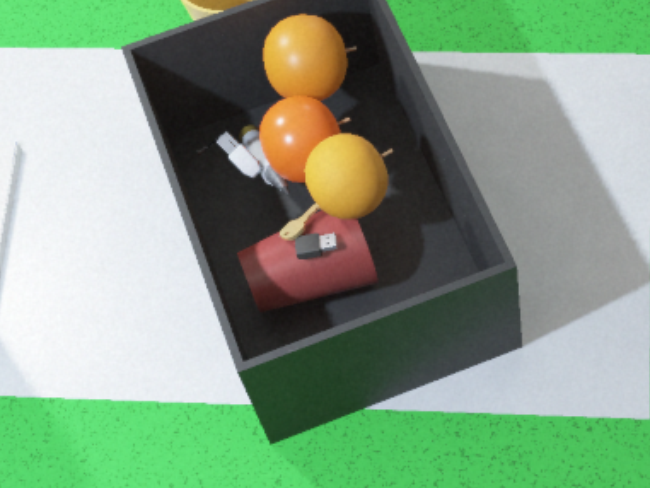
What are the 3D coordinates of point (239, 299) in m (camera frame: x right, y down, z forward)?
(-0.066, 0.043, 1.127)

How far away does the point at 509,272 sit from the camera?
97.5cm

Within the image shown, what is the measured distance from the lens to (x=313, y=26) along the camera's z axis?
1.094 metres

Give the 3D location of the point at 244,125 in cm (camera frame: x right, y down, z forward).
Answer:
(-6.6, -9.8, 121.4)

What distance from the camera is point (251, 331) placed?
43.74 inches

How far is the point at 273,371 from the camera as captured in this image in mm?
976

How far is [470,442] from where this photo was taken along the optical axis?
1040 millimetres

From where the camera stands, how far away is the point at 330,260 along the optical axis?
1.067 meters

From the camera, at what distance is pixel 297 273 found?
3.506ft

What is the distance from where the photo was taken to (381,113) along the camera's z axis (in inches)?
47.25

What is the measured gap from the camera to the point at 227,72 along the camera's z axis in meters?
1.175
